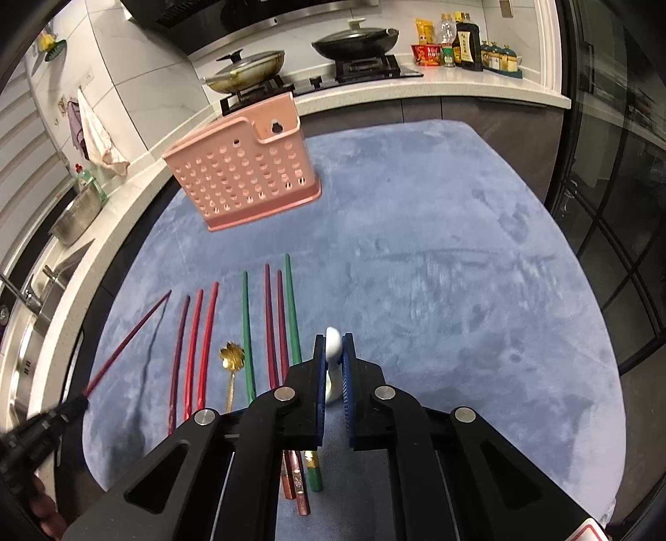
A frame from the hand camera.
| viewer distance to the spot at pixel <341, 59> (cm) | 66.7 |
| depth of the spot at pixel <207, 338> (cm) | 24.6 |
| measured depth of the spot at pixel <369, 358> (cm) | 20.0 |
